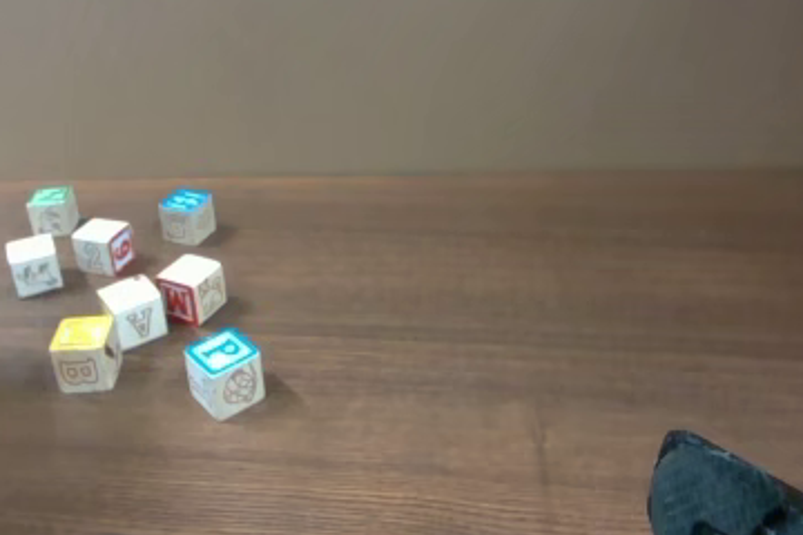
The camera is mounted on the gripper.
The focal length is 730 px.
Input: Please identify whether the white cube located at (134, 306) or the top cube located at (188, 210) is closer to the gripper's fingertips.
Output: white cube
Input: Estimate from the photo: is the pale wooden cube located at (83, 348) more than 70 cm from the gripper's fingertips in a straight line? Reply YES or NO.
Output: NO
